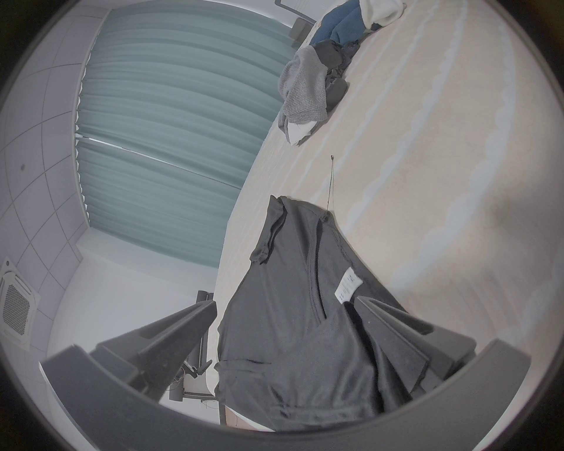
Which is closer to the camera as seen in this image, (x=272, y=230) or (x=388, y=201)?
(x=388, y=201)

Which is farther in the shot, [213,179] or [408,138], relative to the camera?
[213,179]

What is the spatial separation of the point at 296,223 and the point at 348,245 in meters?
0.092

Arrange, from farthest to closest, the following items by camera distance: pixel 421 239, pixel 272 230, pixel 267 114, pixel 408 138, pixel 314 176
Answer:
pixel 267 114 > pixel 272 230 > pixel 314 176 > pixel 408 138 > pixel 421 239

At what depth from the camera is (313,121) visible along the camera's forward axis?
25.9cm

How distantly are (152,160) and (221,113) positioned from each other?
928 millimetres

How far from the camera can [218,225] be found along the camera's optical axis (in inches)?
78.50

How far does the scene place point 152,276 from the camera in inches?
71.83

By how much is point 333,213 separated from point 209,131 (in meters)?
1.595

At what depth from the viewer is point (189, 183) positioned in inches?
61.17

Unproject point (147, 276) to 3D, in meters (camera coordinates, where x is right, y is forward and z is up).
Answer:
(-2.029, 1.784, -0.769)

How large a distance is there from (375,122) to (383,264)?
16.5 cm

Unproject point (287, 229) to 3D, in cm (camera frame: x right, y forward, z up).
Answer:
(1.1, 26.0, -0.7)

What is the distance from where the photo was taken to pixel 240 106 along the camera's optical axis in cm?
116.1

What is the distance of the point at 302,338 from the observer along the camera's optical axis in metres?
0.147

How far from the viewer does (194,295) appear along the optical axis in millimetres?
2064

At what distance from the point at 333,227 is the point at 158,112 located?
1.844 meters

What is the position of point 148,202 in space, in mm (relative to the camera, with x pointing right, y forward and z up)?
(-1709, 1554, 295)

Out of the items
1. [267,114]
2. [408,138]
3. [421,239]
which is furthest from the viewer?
[267,114]

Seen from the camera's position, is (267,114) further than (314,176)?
Yes

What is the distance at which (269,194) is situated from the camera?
46.1cm

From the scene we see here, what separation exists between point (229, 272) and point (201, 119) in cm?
140.9

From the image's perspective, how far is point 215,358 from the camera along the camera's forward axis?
0.517m
